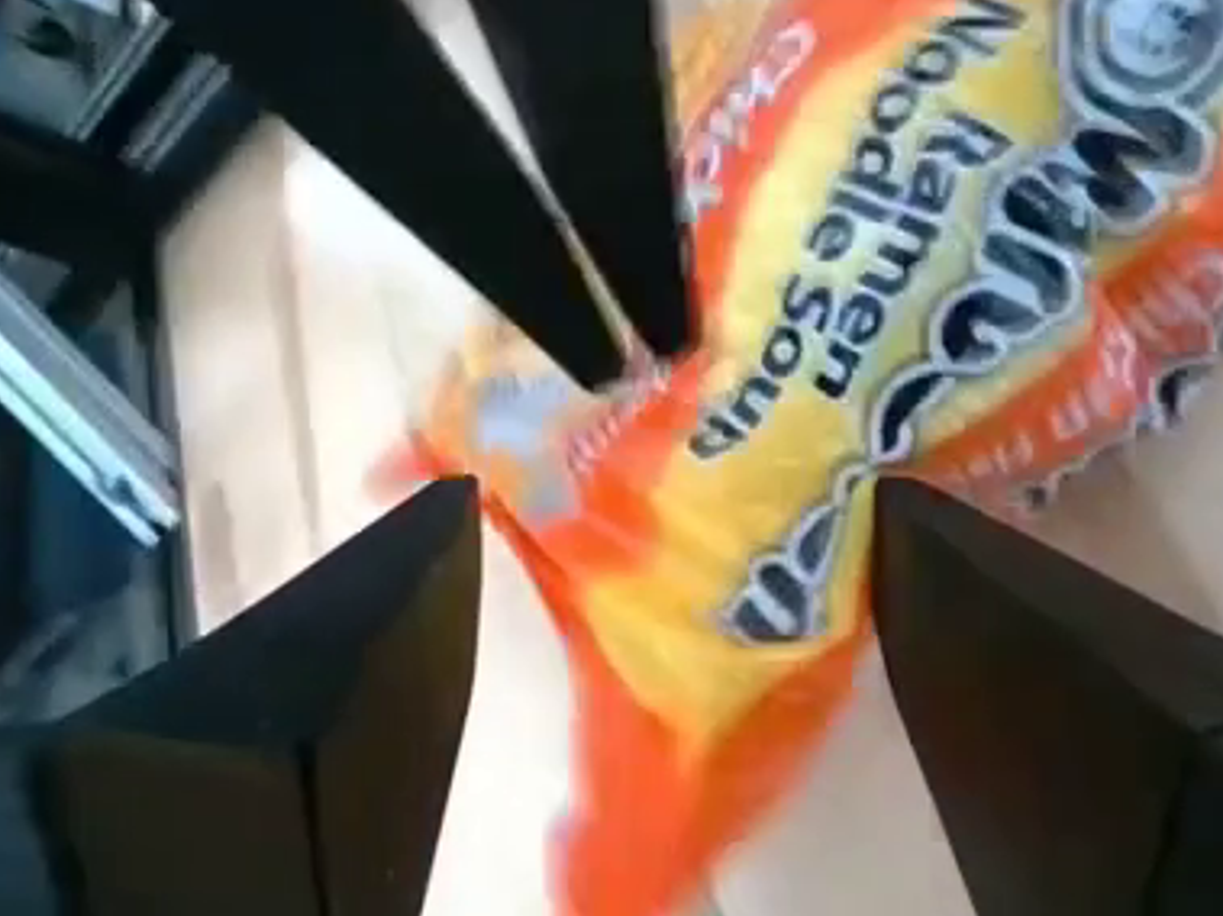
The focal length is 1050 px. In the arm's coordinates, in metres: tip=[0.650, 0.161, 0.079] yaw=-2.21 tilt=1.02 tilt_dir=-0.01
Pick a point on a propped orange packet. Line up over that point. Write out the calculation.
Propped orange packet: pixel (1053, 53)
Going straight down, the gripper lands at: (689, 523)
Offset right in the picture ≈ 0.041 m
Offset up in the picture ≈ 0.043 m
Picture right, in the arm's axes = (cos(yaw), sin(yaw)) = (cos(-2.21), sin(-2.21)) = (-0.597, -0.803)
Picture up, in the arm's axes = (-sin(yaw), cos(yaw)) = (0.803, -0.597)
Move = offset right × picture right + offset up × picture up = 0.041 × (-0.597, -0.803) + 0.043 × (0.803, -0.597) = (0.010, -0.059) m
New position = tip + move = (0.650, 0.161) + (0.010, -0.059) = (0.660, 0.102) m
Length of the move = √(0.010² + (-0.059)²) = 0.060 m
Already lined up (within 0.02 m)? 0.060 ≥ 0.02, so no
